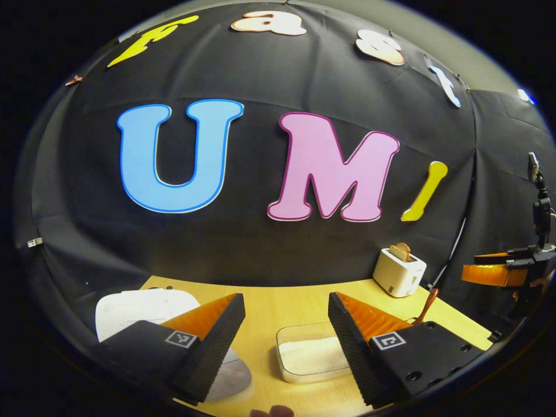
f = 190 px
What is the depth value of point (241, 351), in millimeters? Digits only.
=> 332
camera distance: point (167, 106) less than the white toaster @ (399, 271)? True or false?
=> true
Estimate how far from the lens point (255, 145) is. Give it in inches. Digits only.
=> 15.7
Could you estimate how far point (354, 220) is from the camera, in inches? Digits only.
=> 20.3
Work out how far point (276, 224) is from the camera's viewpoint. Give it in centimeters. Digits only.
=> 49.0
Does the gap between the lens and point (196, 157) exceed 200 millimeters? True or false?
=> true
